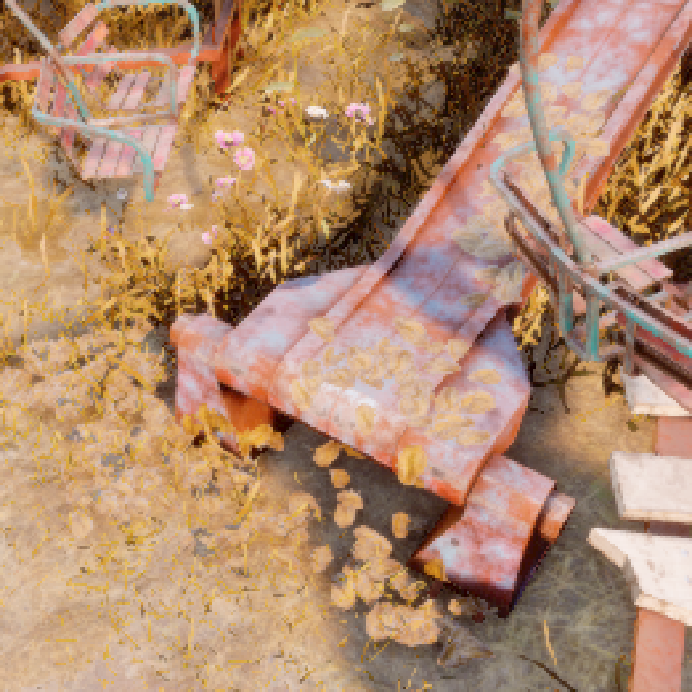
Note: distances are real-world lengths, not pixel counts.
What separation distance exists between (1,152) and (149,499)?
360 centimetres

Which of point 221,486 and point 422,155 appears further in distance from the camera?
point 422,155

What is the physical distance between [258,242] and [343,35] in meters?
2.97

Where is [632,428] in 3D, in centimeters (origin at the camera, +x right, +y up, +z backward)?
(122, -38, -410)

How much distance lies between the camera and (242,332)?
375cm

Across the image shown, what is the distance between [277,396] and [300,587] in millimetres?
838

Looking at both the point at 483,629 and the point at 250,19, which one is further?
the point at 250,19

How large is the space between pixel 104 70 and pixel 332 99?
3074 millimetres

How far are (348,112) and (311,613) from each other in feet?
12.1

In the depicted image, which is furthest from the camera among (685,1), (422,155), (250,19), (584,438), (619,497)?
(250,19)

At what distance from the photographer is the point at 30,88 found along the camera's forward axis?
6721 millimetres

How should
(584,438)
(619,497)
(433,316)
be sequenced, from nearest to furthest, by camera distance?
(619,497) → (433,316) → (584,438)

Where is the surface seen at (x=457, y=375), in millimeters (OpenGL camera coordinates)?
(419, -128, -3634)

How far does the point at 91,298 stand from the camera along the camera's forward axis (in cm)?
497

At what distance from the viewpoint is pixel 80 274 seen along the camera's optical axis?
5.13 m

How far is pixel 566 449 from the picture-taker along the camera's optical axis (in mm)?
4335

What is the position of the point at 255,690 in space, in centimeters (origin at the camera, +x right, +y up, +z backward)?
(-37, -138, -331)

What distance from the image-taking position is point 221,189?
19.5ft

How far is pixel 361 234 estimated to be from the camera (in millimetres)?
5098

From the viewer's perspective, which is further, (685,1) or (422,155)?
(422,155)

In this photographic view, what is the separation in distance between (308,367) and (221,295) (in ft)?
4.74

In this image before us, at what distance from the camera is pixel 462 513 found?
11.7 feet

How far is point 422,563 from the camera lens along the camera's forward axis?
3743 mm
